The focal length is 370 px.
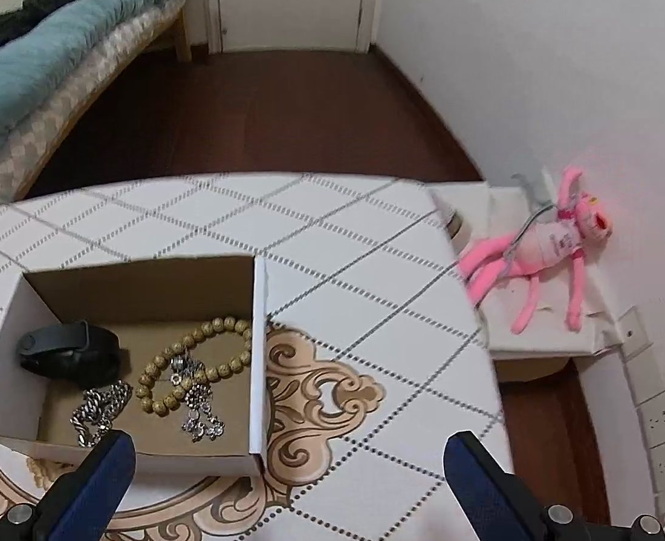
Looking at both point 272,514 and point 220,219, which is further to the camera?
point 220,219

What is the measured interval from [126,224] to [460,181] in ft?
3.696

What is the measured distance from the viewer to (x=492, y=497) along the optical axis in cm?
7.4

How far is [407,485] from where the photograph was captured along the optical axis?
0.680 feet

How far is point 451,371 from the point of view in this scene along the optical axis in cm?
26.3

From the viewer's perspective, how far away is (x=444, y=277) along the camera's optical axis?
1.050 feet

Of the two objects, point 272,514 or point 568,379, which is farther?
point 568,379

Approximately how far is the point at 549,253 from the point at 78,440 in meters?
0.774

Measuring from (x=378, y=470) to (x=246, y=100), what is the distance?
1538 millimetres

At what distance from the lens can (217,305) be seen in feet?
0.823

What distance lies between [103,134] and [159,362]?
1.414m

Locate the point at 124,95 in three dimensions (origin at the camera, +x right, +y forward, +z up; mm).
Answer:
(-965, 1472, 900)

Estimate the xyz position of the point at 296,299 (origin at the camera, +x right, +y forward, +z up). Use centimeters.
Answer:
(-2.8, 28.8, -2.2)

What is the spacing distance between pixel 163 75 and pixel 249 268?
1924mm

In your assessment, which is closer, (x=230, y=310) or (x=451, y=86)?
(x=230, y=310)

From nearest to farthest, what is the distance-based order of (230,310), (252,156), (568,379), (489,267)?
(230,310)
(489,267)
(568,379)
(252,156)

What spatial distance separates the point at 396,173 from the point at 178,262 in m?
1.069

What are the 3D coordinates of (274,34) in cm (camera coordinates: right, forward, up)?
(-28.3, 184.4, 138.9)

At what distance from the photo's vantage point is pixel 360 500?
0.651ft

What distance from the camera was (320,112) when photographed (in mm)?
1398

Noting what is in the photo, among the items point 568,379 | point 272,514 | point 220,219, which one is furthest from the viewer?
point 568,379

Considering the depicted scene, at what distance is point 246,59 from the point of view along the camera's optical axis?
70.54 inches

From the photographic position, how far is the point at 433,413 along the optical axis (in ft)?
0.791
